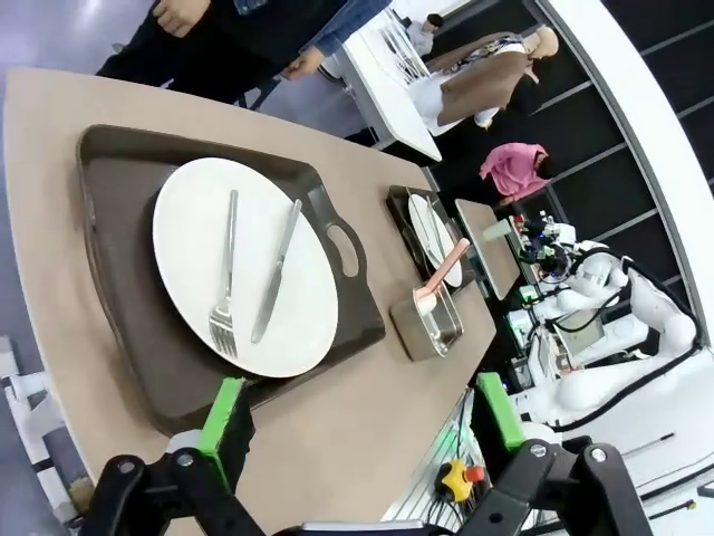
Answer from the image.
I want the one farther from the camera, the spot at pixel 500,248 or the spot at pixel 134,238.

spot at pixel 500,248

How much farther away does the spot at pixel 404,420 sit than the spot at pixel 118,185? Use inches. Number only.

9.6

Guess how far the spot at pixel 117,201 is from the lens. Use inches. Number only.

12.9

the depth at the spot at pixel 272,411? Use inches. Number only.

15.2

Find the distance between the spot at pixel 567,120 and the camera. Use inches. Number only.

152.5

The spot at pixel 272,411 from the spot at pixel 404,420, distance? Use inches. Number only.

10.2

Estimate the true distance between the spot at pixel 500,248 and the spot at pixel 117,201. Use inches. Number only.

99.7

